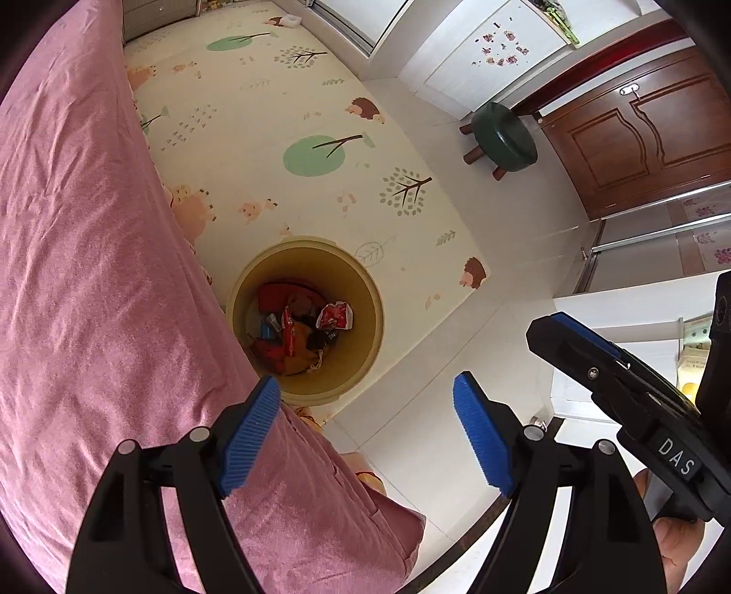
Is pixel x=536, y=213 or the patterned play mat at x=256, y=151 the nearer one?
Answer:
patterned play mat at x=256, y=151
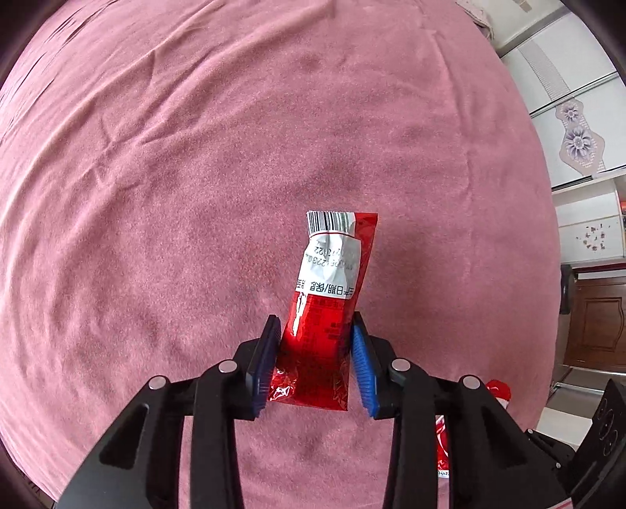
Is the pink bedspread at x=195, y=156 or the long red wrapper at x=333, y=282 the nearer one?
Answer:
long red wrapper
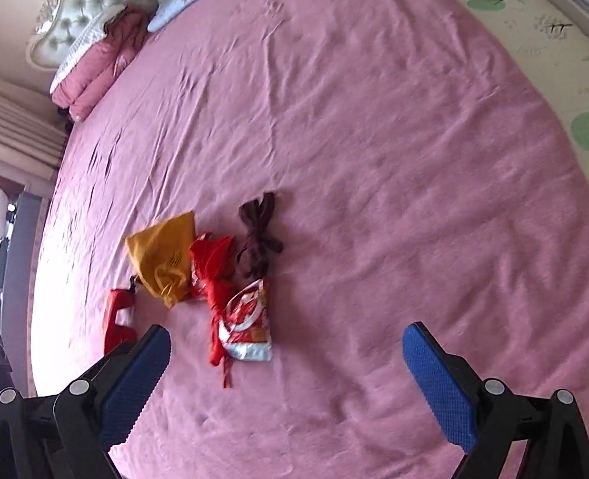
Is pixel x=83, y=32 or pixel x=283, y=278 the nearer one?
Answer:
pixel x=283, y=278
